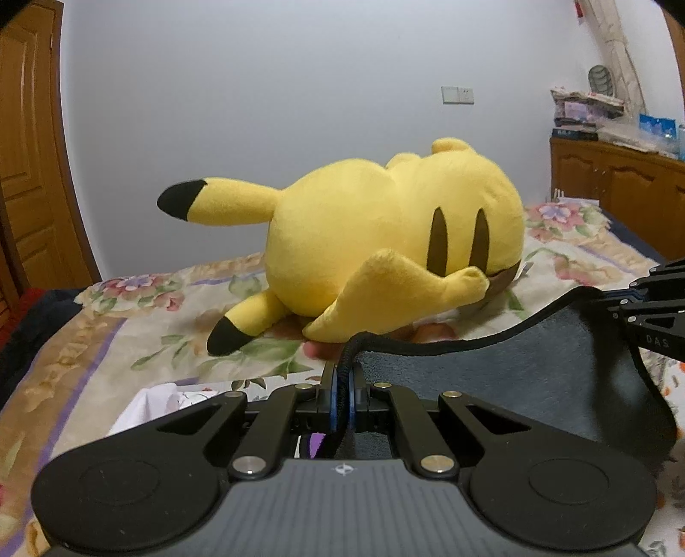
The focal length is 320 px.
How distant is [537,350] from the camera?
21.6 cm

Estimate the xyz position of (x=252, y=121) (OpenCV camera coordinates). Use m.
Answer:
(-0.407, -0.760, 1.201)

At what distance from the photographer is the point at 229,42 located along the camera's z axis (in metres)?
1.00

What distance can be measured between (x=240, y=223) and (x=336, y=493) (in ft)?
1.27

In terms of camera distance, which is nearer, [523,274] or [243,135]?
[523,274]

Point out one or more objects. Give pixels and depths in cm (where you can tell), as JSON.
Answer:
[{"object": "large yellow Pikachu plush", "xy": [385, 239], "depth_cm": 37.1}, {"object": "wooden door", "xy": [25, 171]}, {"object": "floral bedspread", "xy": [85, 342], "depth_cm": 41.5}, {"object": "wooden cabinet", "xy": [620, 184]}, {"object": "dark grey-blue towel", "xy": [535, 364], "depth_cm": 21.2}, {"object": "white cloth", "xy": [150, 407], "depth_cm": 18.7}]

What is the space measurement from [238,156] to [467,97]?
3.688ft

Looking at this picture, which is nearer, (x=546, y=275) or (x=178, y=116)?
(x=546, y=275)

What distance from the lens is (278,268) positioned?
0.39m

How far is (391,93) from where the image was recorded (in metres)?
1.22

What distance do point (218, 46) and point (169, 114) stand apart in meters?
0.38

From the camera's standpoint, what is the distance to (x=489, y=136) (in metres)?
1.35

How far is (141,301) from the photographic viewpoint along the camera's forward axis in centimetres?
56.1

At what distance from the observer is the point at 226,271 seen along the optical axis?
0.68m

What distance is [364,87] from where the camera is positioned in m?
1.20

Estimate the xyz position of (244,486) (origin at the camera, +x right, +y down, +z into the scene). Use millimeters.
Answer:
(-20, 37, 52)

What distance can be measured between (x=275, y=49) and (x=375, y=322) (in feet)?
4.44

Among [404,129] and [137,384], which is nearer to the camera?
[137,384]
